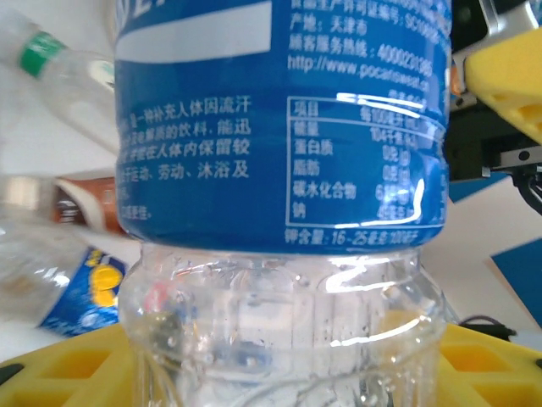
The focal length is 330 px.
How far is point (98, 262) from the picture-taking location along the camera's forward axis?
8.34 inches

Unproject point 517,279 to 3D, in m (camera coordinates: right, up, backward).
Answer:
(0.471, -0.146, -0.632)

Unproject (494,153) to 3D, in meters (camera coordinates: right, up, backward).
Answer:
(0.144, 0.032, -0.212)

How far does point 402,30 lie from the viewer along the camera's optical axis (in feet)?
0.211

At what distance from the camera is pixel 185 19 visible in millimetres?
61

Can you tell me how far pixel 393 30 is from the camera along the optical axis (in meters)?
0.063

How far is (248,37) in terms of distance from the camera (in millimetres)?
58

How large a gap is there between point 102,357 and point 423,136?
8.2cm

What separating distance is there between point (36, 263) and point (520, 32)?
32.8 cm

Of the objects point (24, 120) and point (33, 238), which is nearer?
point (33, 238)

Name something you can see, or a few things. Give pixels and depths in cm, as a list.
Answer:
- blue bottle (279,127): 5.9 cm

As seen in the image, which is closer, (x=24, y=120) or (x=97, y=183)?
(x=97, y=183)

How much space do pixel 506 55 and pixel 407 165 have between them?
0.349 feet

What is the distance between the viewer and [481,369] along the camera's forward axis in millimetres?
67

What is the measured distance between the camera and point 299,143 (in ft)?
0.193

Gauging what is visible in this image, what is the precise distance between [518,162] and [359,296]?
7.65 inches

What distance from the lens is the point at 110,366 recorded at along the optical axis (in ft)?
0.208

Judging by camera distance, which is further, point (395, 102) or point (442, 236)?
point (442, 236)
